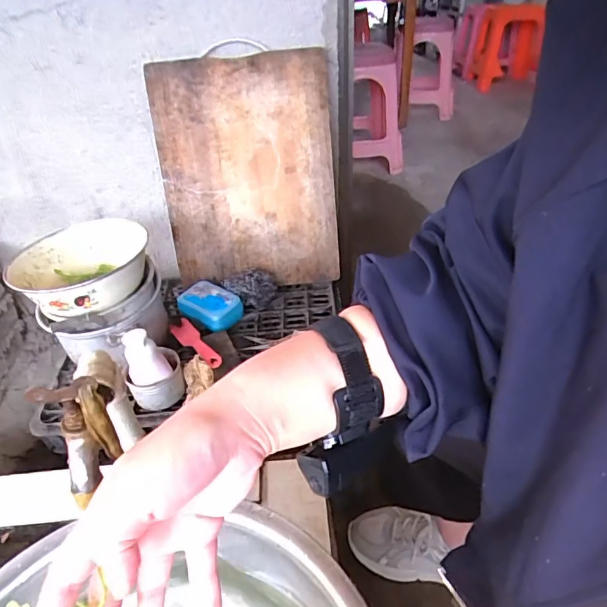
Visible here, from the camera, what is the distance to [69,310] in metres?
0.641

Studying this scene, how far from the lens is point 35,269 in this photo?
0.712 metres

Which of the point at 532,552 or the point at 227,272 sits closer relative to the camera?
the point at 532,552

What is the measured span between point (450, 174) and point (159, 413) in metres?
1.824

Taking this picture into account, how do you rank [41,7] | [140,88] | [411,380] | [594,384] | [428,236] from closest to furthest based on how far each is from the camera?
[594,384] < [411,380] < [428,236] < [41,7] < [140,88]

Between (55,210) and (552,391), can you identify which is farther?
(55,210)

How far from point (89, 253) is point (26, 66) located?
0.317 metres

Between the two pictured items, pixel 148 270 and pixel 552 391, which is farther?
pixel 148 270

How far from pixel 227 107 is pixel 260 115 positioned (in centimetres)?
5.9

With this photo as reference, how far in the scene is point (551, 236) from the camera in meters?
0.190

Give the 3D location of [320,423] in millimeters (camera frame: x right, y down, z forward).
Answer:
(11, 74, 285)

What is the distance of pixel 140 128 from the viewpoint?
0.850 metres

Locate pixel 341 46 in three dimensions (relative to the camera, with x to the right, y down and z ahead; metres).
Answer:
(0.066, -0.444, 0.797)

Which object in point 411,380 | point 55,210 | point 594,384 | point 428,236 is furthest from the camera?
point 55,210

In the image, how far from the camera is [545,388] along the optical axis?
241 millimetres

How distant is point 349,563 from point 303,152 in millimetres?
700

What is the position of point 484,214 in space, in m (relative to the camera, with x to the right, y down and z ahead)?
(0.101, -0.050, 0.258)

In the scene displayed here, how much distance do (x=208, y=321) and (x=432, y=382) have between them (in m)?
0.570

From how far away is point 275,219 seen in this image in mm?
858

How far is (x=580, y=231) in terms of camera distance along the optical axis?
0.616 ft

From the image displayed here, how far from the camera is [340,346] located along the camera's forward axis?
28.4 centimetres

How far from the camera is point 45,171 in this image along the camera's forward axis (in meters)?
0.886

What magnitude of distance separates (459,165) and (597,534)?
2.158m
